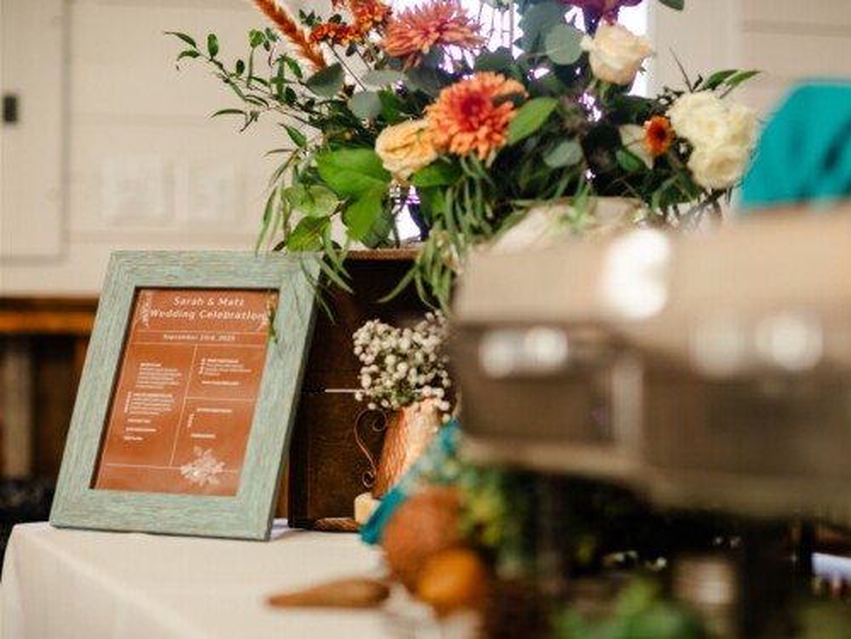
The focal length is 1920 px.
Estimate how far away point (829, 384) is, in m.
0.983
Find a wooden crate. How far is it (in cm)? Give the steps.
Position in the image: (336, 387)
Edges: (308, 527), (380, 251)
Apparent size = √((380 - 308)² + (527 - 251)²) = 285 px
Actual size ≈ 25.2 cm
Distance = focal length × actual size / apparent size = 1920 × 25.2 / 285 = 169.8 cm
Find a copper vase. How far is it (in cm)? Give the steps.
Position in the image: (405, 442)
Edges: (373, 496), (429, 399)
Apparent size = √((429 - 373)² + (496 - 399)²) = 112 px
Actual size ≈ 9.6 cm
Distance = focal length × actual size / apparent size = 1920 × 9.6 / 112 = 164.6 cm
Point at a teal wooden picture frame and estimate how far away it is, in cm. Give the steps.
Position in the image: (266, 406)
Edges: (130, 529), (252, 256)
Apparent size = √((252 - 130)² + (529 - 256)²) = 299 px
Actual size ≈ 26.1 cm
Distance = focal length × actual size / apparent size = 1920 × 26.1 / 299 = 167.6 cm
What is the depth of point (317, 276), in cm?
166.4
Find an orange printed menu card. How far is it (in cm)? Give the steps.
Position in the image: (186, 391)
Edges: (148, 491), (225, 290)
Apparent size = √((225 - 148)² + (491 - 290)²) = 215 px
Actual size ≈ 19.1 cm
Distance = focal length × actual size / apparent size = 1920 × 19.1 / 215 = 170.6 cm
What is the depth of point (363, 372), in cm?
165.4
